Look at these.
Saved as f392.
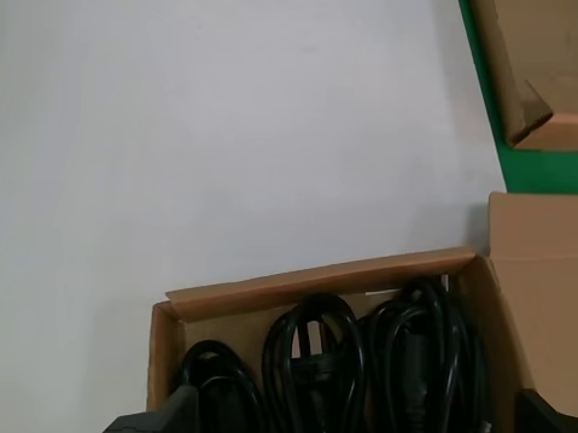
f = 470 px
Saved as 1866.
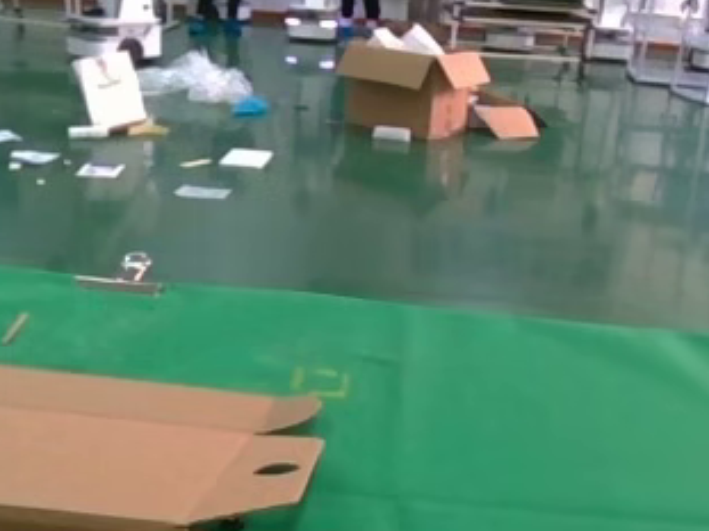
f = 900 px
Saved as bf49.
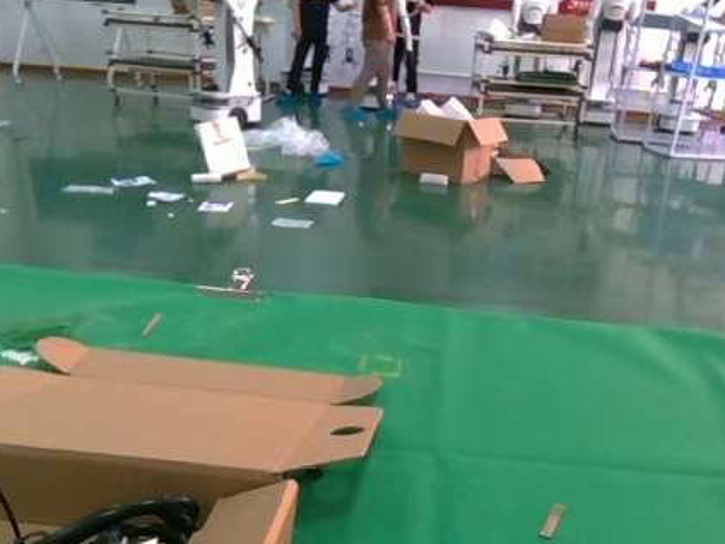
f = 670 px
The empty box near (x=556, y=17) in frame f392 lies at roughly 429 mm from the camera.
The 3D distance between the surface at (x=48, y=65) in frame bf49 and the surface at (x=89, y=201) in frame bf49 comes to 3335 mm.
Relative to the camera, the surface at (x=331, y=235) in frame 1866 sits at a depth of 3047 mm.
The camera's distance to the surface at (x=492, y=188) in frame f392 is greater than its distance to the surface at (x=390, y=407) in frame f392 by 92 mm.
